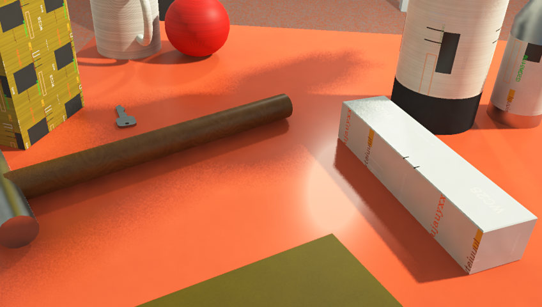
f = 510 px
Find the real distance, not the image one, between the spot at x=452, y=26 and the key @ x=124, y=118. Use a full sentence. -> distance from the spot at x=452, y=26 to the key @ x=124, y=118 is roughly 32.0 cm
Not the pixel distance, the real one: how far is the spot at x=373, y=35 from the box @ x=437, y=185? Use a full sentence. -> In the real scene, the spot at x=373, y=35 and the box @ x=437, y=185 are separated by 43.1 cm, point to point.
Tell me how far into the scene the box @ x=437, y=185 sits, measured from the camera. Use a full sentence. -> The distance from the camera to the box @ x=437, y=185 is 36.9 cm.
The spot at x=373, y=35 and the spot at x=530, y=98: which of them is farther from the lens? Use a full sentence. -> Of the pair the spot at x=373, y=35 and the spot at x=530, y=98, the one farther out is the spot at x=373, y=35.
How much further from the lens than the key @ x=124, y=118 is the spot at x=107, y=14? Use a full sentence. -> From the camera, the spot at x=107, y=14 is more distant than the key @ x=124, y=118 by 10.3 cm.
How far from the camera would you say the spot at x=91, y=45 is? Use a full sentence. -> The estimated depth of the spot at x=91, y=45 from the camera is 67.4 cm.
